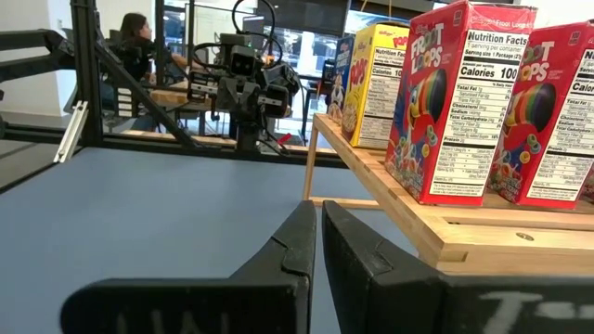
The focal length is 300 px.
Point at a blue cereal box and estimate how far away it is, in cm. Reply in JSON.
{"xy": [345, 42], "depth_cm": 40.7}
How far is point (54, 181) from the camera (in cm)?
52.1
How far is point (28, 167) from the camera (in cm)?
57.1
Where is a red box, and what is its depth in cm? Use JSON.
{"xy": [543, 160], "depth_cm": 19.8}
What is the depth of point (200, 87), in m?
0.562
